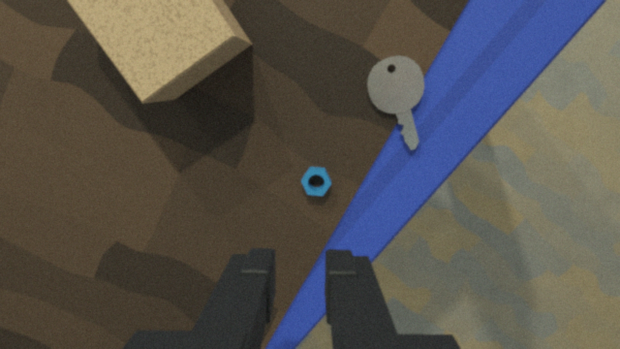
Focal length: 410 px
the depth at the nut at (320,189)? A rough figure will do.
0.20 m

Find the depth of the spot at pixel (105,339). A rough figure will do.
0.23 m

Which one is closer up, the box at (163,41) or the spot at pixel (185,104)?
The box at (163,41)

Q: distance between the key at (397,92) and the box at (163,41)? A rough figure will do.
0.10 m

What distance is the spot at pixel (0,343) from the camera at? A rough figure will do.
0.23 m

How much farther off is the spot at pixel (578,229) than the key at (397,92)? A rough figure will do.
0.83 m

